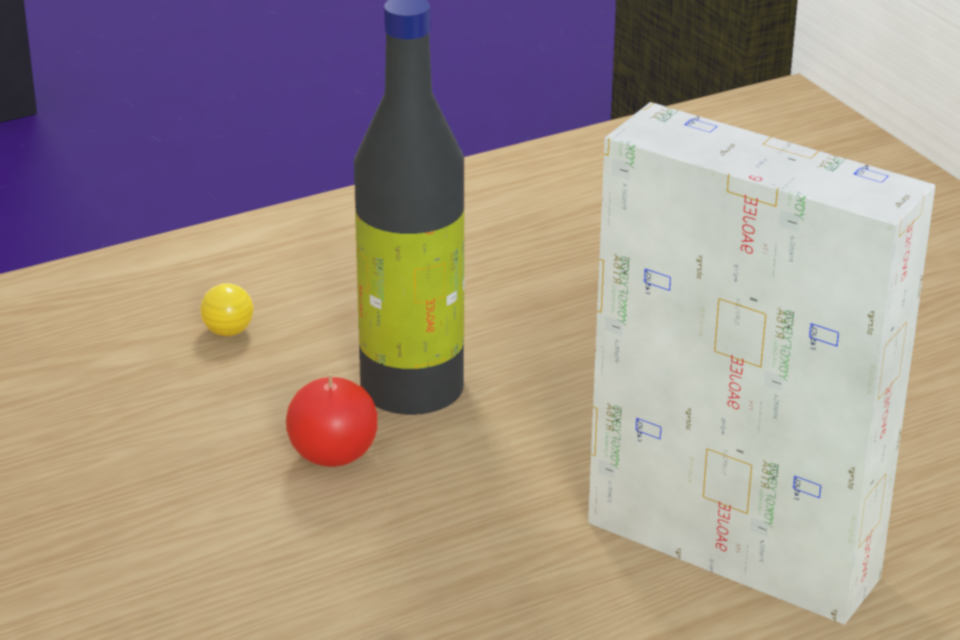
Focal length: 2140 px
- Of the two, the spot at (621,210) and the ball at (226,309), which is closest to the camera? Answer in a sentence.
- It looks like the spot at (621,210) is nearer.
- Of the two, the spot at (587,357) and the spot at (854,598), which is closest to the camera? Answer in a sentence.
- It looks like the spot at (854,598) is nearer.
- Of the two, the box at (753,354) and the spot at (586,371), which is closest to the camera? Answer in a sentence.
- It looks like the box at (753,354) is nearer.
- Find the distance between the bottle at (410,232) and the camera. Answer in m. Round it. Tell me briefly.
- Somewhere near 1.5 m.
